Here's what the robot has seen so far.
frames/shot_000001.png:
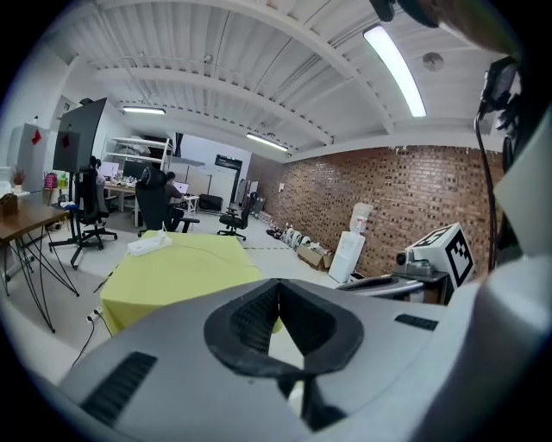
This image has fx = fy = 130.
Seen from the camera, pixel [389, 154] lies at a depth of 1.68 meters.
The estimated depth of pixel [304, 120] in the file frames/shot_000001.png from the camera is 2.42 meters.
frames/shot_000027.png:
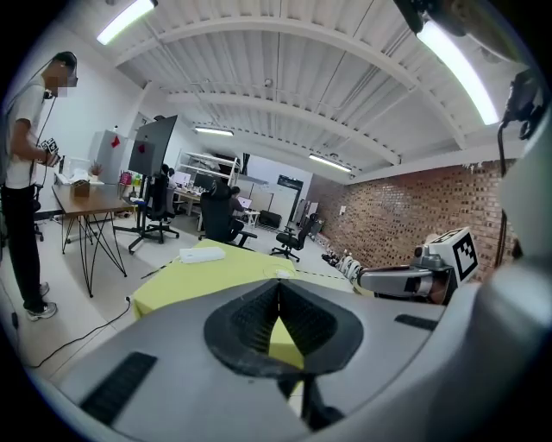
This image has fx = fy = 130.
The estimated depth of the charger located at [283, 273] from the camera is 0.68 meters.
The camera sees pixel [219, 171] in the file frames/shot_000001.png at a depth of 4.54 meters.
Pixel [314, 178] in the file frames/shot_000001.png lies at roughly 3.27 meters from the camera.
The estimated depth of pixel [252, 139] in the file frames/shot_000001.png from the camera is 3.84 meters.
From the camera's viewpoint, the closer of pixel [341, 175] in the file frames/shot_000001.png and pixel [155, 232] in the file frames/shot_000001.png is pixel [155, 232] in the file frames/shot_000001.png.
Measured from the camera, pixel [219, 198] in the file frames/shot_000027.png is 1.22 meters away.
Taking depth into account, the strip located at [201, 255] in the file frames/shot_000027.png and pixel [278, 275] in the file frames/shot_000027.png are 0.39 meters apart.
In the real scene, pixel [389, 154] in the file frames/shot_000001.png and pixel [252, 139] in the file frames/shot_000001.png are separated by 3.75 meters, point to point.
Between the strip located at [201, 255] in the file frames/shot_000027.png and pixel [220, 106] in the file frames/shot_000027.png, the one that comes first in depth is the strip located at [201, 255] in the file frames/shot_000027.png.
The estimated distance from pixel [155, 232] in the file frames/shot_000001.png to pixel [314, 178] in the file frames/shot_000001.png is 3.34 meters.
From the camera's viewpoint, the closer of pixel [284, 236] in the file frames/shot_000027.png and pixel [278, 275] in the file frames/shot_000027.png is pixel [278, 275] in the file frames/shot_000027.png.
